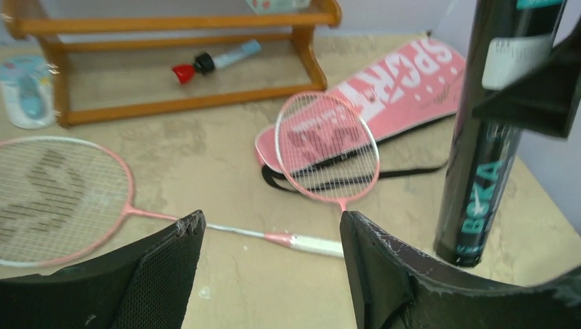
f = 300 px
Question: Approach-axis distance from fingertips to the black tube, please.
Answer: 17.0 centimetres.

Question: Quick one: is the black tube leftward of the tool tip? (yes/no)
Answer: No.

